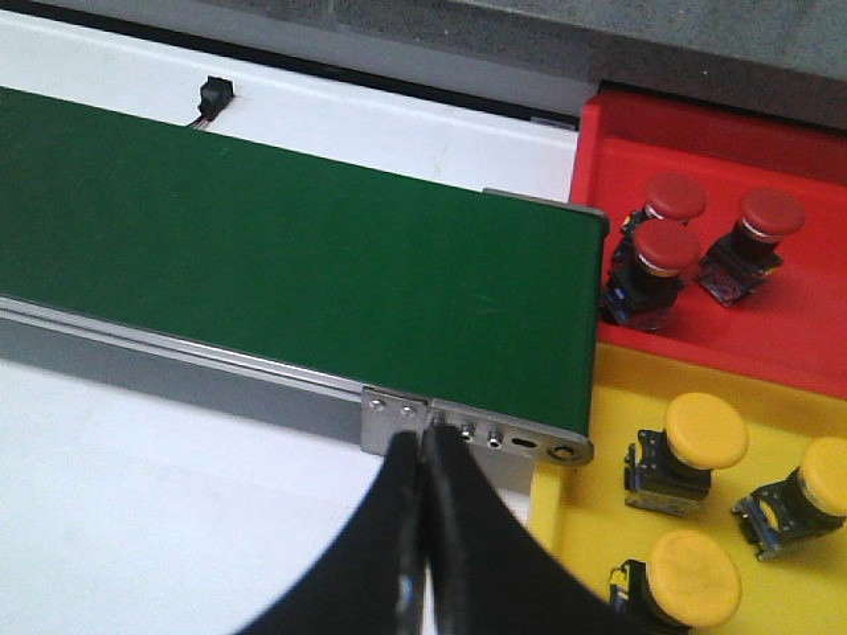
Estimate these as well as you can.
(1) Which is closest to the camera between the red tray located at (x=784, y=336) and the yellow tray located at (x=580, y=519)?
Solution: The yellow tray is closest.
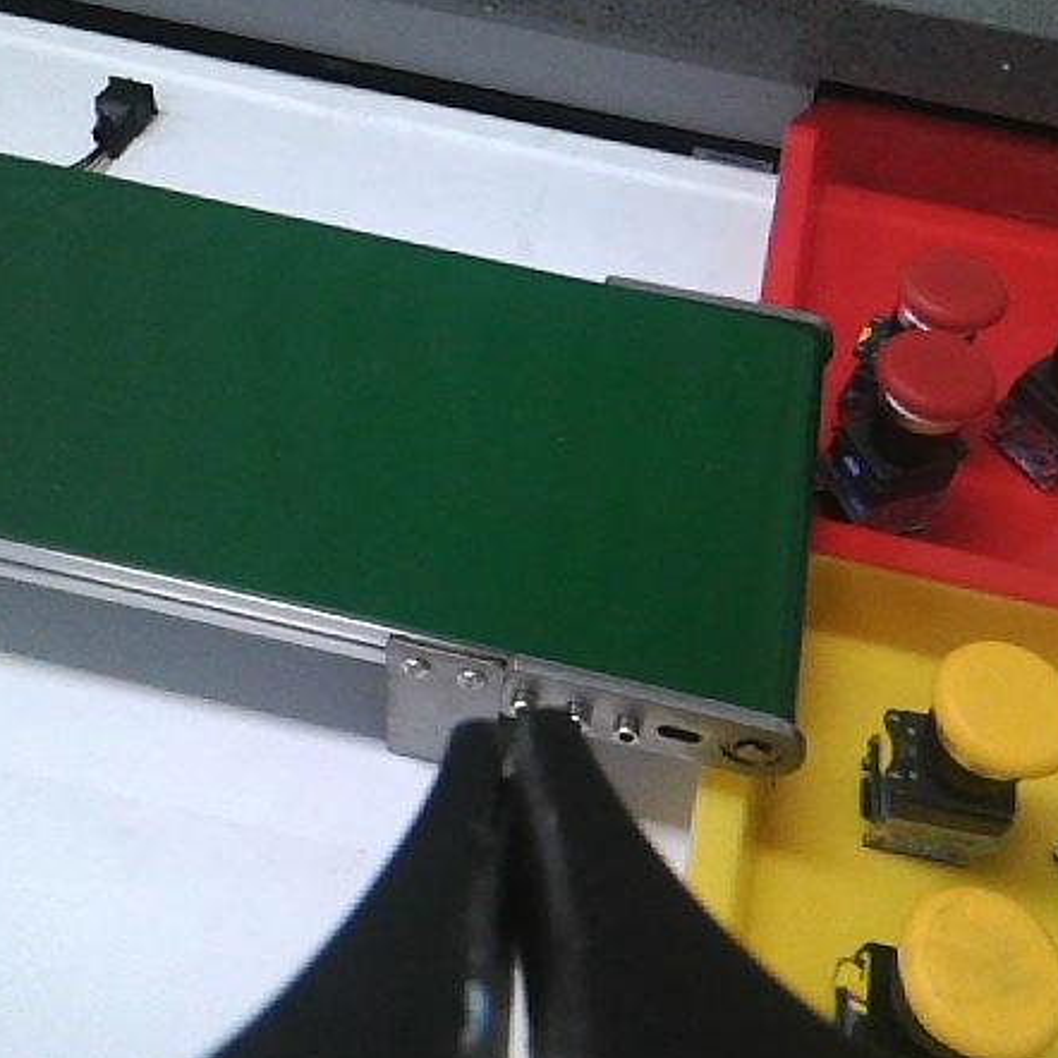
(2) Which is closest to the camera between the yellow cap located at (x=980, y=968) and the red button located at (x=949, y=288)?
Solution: The yellow cap is closest.
